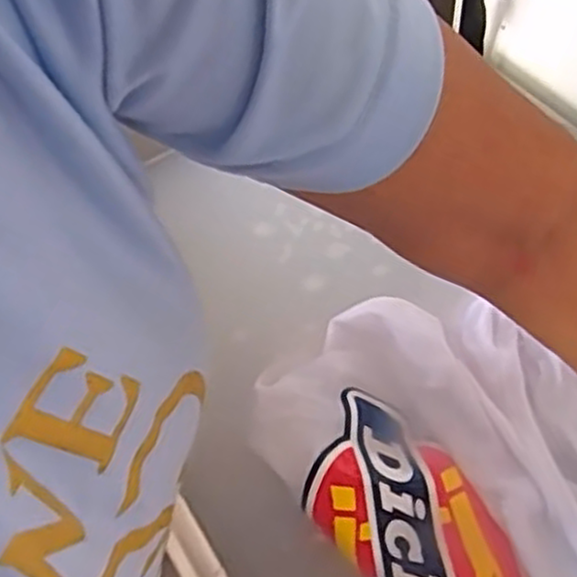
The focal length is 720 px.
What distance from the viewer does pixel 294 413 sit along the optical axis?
1.558 ft

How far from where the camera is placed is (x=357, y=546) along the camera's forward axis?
1.438 feet

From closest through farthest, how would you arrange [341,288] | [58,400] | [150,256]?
[58,400] < [150,256] < [341,288]

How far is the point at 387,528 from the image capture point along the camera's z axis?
0.439 m

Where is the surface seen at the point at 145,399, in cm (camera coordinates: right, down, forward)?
(-4.0, 3.1, 23.2)

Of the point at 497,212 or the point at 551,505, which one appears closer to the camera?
the point at 497,212

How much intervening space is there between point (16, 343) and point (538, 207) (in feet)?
0.537

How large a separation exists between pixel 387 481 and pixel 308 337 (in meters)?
0.115

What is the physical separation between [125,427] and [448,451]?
11.33 inches

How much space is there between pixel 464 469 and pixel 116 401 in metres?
0.297

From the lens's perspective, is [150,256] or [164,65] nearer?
[164,65]

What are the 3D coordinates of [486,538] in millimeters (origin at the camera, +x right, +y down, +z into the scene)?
(118, 143, 437)

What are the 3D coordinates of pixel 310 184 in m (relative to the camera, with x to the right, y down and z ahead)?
(0.007, -0.032, 0.221)

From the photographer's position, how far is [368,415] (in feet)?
1.590

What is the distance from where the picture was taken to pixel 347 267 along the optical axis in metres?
0.541

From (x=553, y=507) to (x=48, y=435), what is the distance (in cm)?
33.0

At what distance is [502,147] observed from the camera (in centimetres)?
23.3

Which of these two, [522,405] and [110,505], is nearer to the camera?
[110,505]

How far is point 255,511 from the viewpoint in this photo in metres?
0.458

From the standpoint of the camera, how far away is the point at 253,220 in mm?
571

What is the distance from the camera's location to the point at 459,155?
0.736ft

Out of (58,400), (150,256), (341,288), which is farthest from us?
(341,288)

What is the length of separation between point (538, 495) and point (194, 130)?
0.340 m
